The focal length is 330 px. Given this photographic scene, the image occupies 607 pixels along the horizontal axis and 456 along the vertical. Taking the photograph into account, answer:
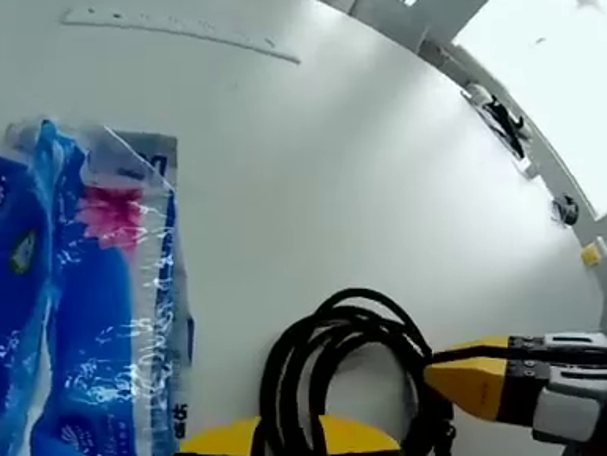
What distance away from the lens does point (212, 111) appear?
237 mm

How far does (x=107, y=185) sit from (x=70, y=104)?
0.103 metres

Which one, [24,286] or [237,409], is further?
[237,409]

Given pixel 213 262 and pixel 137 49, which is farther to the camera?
pixel 137 49

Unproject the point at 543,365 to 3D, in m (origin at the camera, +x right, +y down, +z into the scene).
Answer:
(0.120, 0.062, 0.121)

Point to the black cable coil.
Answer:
(353, 379)

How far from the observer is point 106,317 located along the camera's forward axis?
102 mm

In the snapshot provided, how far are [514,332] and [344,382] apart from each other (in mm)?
249

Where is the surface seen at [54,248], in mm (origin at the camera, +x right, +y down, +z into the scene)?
(-84, 4, 89)

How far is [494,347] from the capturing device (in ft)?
0.496

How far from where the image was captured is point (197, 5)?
1.253 ft

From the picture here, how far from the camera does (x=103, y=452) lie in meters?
0.074

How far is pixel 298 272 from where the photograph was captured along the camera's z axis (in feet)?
0.614

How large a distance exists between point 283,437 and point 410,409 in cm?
8.9

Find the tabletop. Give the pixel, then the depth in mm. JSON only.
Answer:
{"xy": [297, 134], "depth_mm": 274}

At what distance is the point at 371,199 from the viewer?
273mm

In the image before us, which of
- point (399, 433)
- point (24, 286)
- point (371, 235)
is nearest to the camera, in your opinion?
point (24, 286)

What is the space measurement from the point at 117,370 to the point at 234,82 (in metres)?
0.260

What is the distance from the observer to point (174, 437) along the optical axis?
0.095 meters
